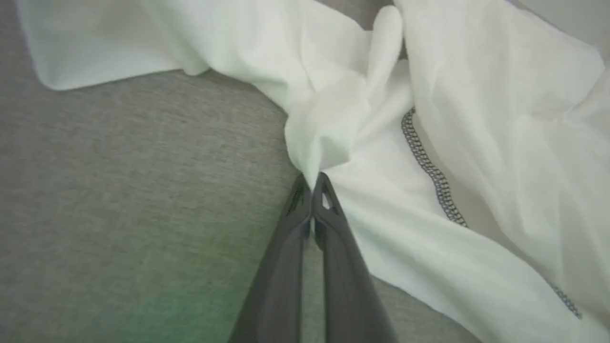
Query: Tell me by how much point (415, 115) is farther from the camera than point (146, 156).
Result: 4.5cm.
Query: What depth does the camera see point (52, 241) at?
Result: 7.5cm.
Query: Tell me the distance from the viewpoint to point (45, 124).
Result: 8.3cm.
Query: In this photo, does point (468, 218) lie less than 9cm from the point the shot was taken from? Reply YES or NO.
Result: NO.
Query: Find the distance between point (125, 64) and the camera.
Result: 9.8cm.
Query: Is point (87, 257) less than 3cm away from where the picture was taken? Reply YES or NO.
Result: NO.
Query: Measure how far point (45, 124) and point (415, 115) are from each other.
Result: 17.1cm.
